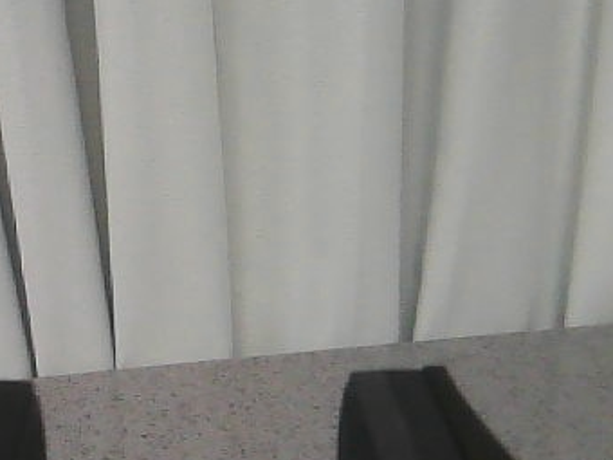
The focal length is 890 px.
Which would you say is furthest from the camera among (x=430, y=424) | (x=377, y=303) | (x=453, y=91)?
(x=377, y=303)

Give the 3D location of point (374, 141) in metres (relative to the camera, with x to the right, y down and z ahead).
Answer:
(0.048, -0.063, 0.648)

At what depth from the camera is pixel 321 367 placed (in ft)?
2.262

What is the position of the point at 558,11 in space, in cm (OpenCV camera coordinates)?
(17.9, -15.8, 67.3)

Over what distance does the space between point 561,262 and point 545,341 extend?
0.065m

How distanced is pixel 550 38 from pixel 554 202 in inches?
5.02

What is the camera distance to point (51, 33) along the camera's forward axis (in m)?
0.564

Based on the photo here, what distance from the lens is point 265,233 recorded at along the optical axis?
0.682 metres

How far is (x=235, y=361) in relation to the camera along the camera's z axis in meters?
0.691

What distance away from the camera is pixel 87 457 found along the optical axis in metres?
0.578

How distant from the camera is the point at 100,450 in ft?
1.926

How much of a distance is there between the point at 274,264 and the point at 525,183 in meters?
0.198

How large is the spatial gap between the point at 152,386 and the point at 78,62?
0.243 m

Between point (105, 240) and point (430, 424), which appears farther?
point (105, 240)

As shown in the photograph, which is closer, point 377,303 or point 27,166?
point 27,166

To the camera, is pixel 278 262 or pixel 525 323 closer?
pixel 278 262

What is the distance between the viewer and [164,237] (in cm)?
63.8

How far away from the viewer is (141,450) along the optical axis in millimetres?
589

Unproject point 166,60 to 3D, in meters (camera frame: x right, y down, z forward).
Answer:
(-0.093, -0.114, 0.589)

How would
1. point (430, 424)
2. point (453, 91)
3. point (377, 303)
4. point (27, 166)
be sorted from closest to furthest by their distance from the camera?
1. point (430, 424)
2. point (27, 166)
3. point (453, 91)
4. point (377, 303)

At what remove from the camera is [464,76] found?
644 millimetres

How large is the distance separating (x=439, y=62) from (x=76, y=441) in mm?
366

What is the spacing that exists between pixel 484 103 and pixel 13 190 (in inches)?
13.26
